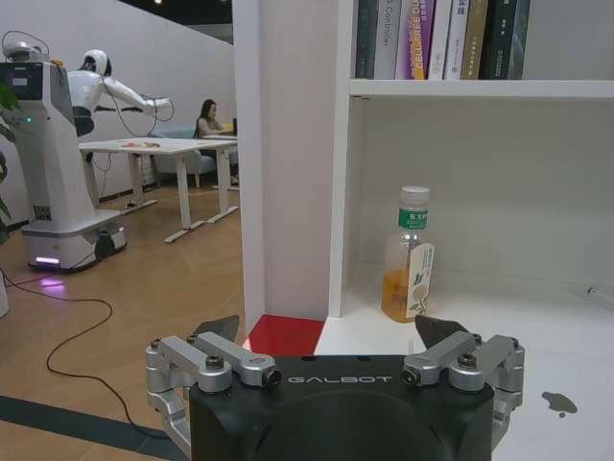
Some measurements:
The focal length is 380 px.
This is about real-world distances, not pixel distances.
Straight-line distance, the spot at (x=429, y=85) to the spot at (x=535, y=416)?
38 centimeters
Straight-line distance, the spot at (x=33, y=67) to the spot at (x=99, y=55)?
63 centimeters
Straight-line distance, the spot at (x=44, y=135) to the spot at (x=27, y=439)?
172 centimeters
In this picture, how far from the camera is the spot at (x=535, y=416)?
38 centimeters
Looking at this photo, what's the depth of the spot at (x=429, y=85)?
46 centimeters
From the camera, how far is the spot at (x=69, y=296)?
217 centimeters
